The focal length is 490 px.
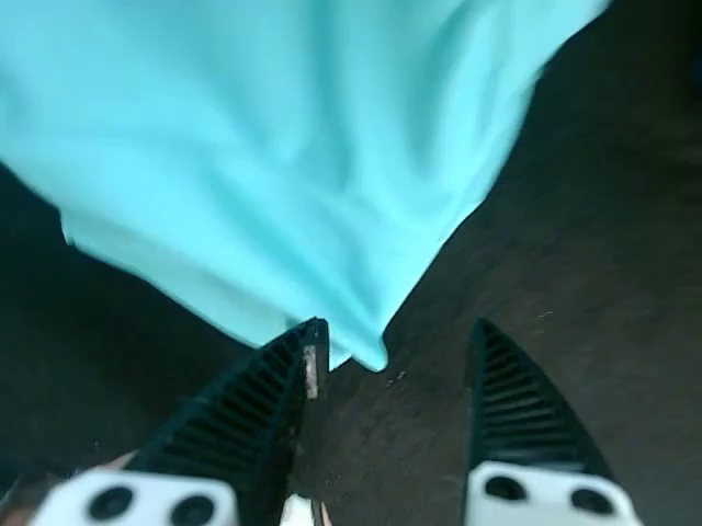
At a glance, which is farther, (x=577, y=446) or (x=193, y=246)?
(x=193, y=246)

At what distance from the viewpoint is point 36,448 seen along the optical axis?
23.9 centimetres

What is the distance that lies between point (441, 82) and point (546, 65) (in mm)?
32

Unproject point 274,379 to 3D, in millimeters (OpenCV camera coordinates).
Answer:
(-19, 25, 107)

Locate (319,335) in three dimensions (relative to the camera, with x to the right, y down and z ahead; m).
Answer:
(-0.011, 0.018, 0.126)

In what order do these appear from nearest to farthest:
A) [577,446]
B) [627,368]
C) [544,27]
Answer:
[577,446]
[544,27]
[627,368]

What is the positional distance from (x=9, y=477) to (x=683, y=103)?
12.82 inches

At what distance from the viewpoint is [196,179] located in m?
0.170

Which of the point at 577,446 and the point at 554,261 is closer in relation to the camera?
the point at 577,446

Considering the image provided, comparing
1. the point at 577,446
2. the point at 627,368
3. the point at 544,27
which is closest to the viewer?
the point at 577,446

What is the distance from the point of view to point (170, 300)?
0.647ft

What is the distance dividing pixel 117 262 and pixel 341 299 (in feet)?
0.281

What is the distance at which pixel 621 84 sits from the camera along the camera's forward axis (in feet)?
0.496

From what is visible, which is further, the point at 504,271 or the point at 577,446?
the point at 504,271

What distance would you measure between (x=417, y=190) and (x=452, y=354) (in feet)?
0.245

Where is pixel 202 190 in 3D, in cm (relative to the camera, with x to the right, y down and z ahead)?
(-5.5, -2.6, 17.2)

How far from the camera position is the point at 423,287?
190mm

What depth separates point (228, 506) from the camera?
0.234 ft

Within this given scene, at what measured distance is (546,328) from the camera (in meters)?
0.197

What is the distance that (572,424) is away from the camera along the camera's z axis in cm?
8.9

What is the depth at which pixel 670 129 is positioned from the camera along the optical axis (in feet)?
0.516

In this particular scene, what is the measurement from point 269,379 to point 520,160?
0.361 feet

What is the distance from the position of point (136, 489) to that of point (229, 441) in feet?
0.060
